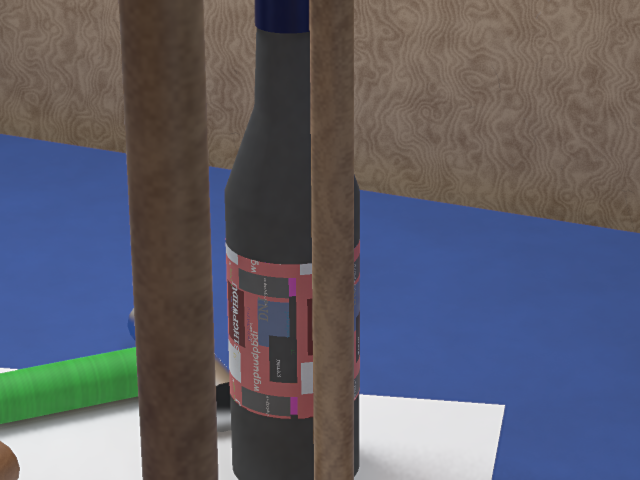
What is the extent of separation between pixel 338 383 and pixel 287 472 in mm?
87

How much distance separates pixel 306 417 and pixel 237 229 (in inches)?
3.62

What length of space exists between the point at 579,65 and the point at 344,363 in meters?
0.439

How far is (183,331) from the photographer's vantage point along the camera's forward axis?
1.307 feet

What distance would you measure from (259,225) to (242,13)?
0.462m

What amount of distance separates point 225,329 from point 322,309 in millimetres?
262

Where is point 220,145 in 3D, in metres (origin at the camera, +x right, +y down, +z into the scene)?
(-0.069, -0.065, 1.282)

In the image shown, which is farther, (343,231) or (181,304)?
(343,231)

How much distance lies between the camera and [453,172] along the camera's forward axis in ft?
3.979

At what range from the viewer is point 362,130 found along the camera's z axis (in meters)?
1.231

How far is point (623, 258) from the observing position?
43.48 inches

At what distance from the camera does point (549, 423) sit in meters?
0.912

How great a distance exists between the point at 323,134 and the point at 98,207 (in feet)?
1.574

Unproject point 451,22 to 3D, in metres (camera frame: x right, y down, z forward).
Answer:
(0.083, -0.138, 1.176)

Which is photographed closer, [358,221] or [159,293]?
[159,293]

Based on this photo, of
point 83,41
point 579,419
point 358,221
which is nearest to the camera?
point 358,221

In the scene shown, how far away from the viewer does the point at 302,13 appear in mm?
778

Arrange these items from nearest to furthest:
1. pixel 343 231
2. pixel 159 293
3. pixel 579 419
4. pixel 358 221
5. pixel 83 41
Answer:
pixel 159 293
pixel 343 231
pixel 358 221
pixel 579 419
pixel 83 41

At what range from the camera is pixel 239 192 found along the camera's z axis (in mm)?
805

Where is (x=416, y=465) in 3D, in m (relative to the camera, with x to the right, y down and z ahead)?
(0.045, 0.106, 0.873)

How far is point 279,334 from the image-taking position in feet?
2.679

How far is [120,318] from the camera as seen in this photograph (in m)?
1.031

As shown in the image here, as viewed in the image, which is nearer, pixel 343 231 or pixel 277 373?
pixel 343 231
